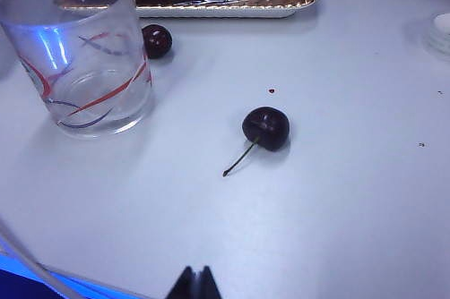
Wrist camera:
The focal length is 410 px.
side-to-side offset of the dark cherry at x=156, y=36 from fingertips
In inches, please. 2.4 inches left
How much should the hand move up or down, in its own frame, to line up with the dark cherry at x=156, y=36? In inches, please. 1.5 inches down
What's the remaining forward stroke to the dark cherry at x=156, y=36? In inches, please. 9.9 inches
